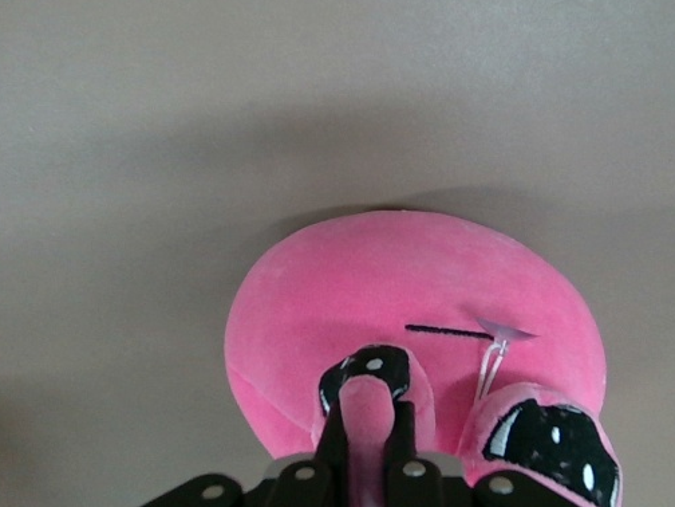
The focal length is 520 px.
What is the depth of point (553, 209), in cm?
30.2
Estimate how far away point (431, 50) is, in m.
0.276
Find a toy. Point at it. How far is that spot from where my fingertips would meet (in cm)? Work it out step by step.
Where the fingertips would meet: pixel (372, 429), depth ≈ 16.4 cm
Toy: pixel (371, 309), depth ≈ 20.6 cm
Forward = object depth − fingertip depth = 20.6 − 16.4 = 4.2 cm
Right of the fingertips ≈ -0.3 cm
Down from the fingertips ≈ -3.3 cm
Straight-line distance = √(forward² + right² + down²) = √(4.2² + (-0.3)² + (-3.3)²) = 5.3 cm
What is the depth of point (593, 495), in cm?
16.0
